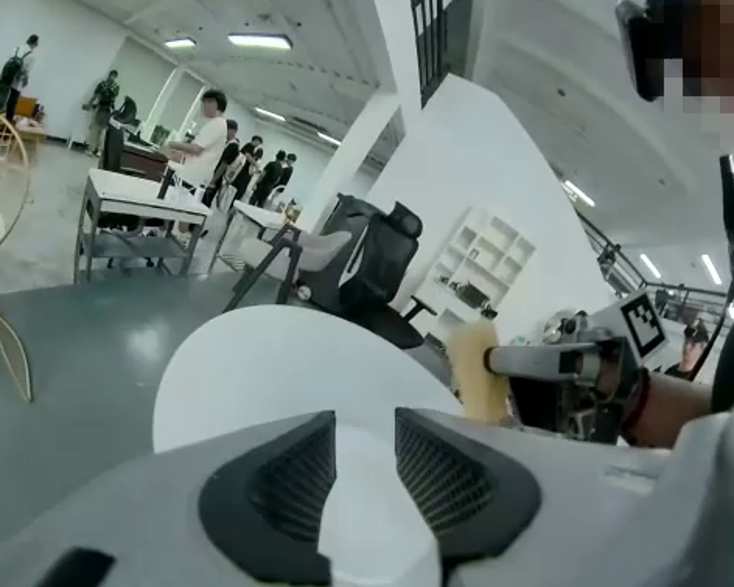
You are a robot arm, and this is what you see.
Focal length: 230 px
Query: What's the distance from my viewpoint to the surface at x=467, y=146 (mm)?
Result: That's 2885 mm.
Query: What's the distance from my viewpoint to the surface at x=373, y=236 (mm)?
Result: That's 1510 mm.
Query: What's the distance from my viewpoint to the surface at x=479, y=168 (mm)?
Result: That's 2876 mm.
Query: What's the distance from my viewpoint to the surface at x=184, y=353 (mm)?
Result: That's 200 mm.
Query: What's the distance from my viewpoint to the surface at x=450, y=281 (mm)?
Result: That's 3018 mm.
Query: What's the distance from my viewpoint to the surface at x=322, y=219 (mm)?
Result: That's 2503 mm.
